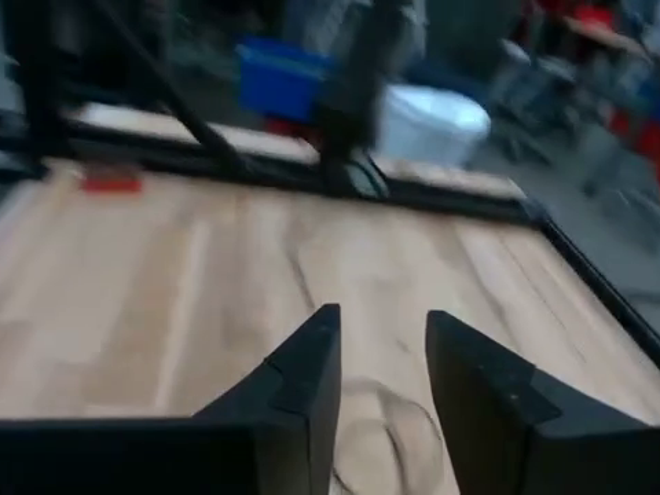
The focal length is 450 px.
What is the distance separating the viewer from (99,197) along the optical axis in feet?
1.68

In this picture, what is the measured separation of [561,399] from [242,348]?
1.142 ft

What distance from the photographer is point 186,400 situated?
33.5cm

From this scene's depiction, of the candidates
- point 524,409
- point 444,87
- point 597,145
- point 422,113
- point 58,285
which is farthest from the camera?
point 597,145

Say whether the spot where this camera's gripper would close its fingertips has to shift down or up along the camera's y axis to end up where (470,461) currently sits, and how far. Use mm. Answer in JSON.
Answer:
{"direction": "down", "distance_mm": 18}

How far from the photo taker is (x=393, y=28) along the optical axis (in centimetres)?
55.6

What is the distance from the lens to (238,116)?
8.757ft

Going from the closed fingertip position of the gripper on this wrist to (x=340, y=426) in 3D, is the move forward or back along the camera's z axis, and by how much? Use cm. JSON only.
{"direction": "forward", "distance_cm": 23.7}

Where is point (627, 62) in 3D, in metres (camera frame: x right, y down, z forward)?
(2.145, -1.332, 3.109)

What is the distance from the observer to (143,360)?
35.4cm

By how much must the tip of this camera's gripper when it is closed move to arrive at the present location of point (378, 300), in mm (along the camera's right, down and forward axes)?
(39, 38, 373)

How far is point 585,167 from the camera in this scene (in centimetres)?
363.1

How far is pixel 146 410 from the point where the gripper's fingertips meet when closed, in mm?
276

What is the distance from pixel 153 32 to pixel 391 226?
7.775 feet

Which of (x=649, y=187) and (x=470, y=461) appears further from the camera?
(x=649, y=187)

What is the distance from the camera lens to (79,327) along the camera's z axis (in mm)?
366

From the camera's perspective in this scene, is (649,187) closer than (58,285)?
No

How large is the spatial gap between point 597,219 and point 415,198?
8.900 feet

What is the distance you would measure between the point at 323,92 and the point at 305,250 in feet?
0.68

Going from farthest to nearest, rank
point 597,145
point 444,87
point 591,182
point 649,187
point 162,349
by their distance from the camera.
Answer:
point 597,145, point 591,182, point 649,187, point 444,87, point 162,349

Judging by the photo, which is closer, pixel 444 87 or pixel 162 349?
pixel 162 349

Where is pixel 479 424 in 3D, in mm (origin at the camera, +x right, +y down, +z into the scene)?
(25, 29, 73)

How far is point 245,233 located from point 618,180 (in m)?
3.46

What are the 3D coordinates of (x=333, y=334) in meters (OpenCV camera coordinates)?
(0.001, 0.017, 0.088)

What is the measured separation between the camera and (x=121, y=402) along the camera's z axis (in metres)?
0.32

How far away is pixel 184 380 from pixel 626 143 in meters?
3.53

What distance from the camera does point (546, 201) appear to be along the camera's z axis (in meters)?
2.88
